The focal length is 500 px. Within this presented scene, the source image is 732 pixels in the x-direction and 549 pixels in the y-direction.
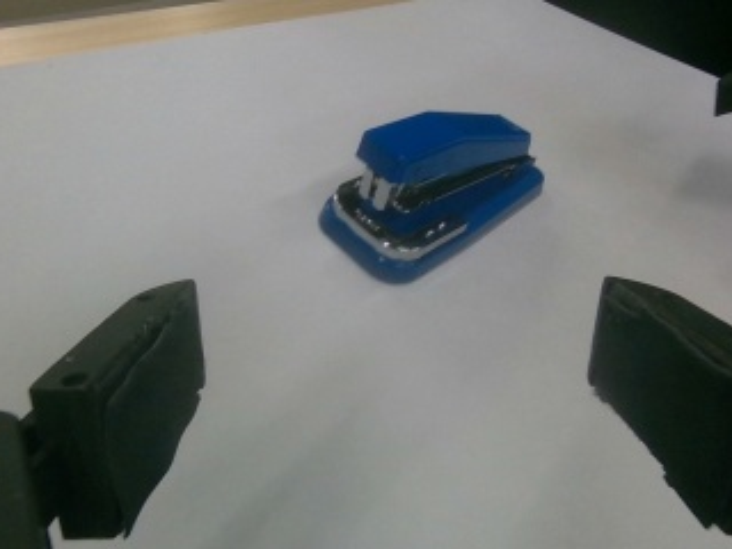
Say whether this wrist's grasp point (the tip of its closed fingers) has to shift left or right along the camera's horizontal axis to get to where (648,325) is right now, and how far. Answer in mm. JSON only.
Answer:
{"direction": "right", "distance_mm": 40}

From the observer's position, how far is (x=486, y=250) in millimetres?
250

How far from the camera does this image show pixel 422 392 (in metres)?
0.19

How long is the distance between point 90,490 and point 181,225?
172mm

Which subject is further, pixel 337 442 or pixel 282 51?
pixel 282 51

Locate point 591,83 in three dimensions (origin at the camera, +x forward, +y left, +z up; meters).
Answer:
(0.423, -0.190, 0.161)

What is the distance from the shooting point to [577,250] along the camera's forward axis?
0.865ft

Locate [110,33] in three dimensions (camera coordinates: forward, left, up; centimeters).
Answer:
(37.9, 19.9, 18.9)

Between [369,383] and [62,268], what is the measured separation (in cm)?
13.0

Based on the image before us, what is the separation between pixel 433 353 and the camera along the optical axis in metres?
0.20

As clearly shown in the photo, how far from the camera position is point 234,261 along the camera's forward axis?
0.21m

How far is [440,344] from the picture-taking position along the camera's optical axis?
0.20 metres

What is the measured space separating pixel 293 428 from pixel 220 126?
0.617 ft

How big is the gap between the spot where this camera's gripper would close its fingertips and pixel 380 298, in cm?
10.1

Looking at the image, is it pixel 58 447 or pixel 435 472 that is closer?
pixel 58 447

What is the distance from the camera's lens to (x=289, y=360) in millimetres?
185

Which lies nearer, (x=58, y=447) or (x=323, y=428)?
(x=58, y=447)

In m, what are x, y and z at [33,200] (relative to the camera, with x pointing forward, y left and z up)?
(0.215, 0.149, 0.033)

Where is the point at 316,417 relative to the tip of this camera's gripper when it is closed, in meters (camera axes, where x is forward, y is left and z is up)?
(0.057, 0.022, -0.042)

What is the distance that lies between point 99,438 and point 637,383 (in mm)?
82

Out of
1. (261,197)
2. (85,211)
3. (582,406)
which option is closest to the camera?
(582,406)

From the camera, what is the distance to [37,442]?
0.205 feet

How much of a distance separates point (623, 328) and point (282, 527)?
11.1cm

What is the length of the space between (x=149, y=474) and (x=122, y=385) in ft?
0.05

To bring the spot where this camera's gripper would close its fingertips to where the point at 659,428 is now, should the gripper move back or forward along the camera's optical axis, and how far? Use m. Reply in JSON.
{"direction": "back", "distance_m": 0.035}

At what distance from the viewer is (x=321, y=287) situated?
213mm

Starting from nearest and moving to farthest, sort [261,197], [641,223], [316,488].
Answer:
[316,488] < [261,197] < [641,223]
